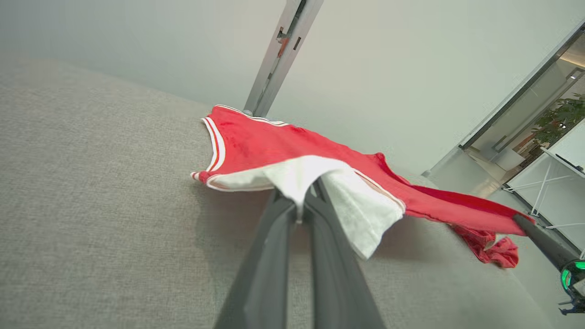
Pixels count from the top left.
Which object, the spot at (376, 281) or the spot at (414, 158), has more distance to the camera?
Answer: the spot at (414, 158)
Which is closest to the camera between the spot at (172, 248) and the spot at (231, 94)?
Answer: the spot at (172, 248)
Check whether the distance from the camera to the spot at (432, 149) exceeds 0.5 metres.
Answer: yes
